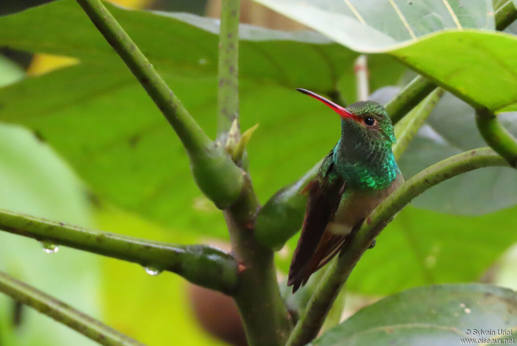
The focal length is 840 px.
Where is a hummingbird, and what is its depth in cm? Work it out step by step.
Location: (346, 185)
Opposite edges: (294, 292), (380, 105)
Size in pixels = √((380 − 294)² + (292 − 105)²) = 206 px
True size ≈ 7.0 cm
Distance = focal length × true size / size in pixels = 840 × 7.0 / 206 = 28.5 cm
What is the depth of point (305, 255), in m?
0.282
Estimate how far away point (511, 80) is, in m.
0.226
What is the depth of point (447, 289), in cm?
26.1
